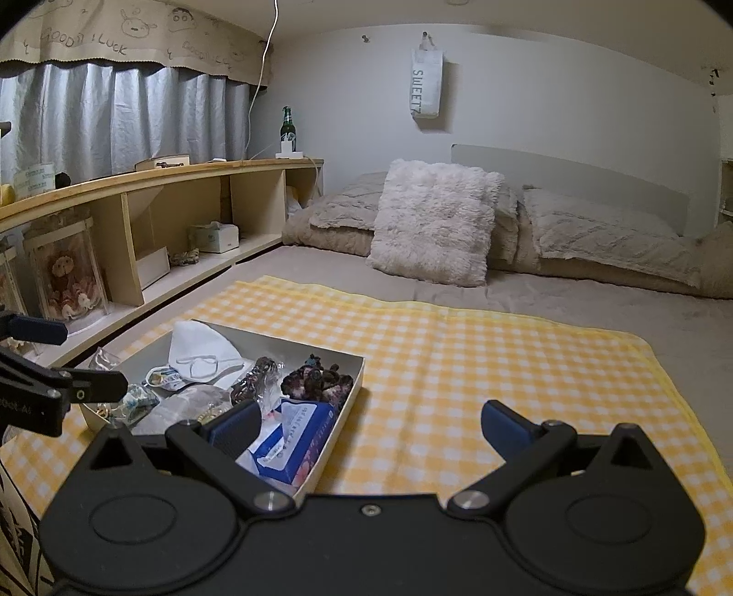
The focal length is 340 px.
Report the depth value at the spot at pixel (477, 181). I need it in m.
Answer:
0.897 m.
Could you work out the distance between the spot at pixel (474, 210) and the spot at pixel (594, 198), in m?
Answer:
0.737 m.
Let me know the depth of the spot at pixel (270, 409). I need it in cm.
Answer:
41.9 cm.
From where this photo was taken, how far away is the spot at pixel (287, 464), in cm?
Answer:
26.8 cm.
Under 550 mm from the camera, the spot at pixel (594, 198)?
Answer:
No.
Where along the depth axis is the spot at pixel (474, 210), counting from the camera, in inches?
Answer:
34.9 in.
